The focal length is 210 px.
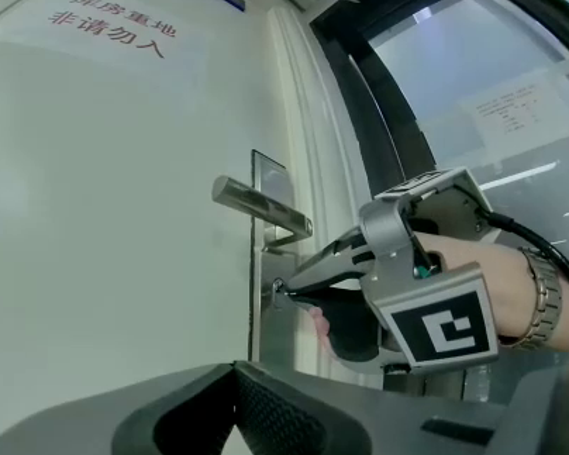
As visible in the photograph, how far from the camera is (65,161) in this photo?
0.122m

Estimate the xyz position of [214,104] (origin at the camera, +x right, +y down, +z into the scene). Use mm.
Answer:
(-91, -180, 280)

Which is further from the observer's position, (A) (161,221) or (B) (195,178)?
(B) (195,178)

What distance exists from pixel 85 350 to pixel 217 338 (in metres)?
0.121

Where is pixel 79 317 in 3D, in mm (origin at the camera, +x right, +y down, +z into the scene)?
(-149, 64, 101)

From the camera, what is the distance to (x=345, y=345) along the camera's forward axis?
14.9 cm

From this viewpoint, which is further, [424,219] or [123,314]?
[424,219]

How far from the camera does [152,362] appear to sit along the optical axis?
13.1 centimetres

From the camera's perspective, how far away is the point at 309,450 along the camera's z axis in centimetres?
5.0

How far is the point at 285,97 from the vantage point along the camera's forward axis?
1.439 feet

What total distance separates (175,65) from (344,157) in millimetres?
333

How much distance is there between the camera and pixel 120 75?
0.596 feet

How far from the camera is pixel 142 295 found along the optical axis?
0.144 metres

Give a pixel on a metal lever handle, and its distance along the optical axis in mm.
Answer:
[262,207], 192 mm

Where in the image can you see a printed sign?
(114,26)

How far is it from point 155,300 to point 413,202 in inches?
8.61

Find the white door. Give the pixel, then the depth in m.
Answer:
(47, 226), 0.100 m

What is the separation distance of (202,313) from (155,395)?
0.132 m

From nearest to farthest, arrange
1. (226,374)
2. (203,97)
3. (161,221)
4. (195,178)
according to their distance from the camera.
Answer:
(226,374)
(161,221)
(195,178)
(203,97)

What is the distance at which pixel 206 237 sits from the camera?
0.209 m
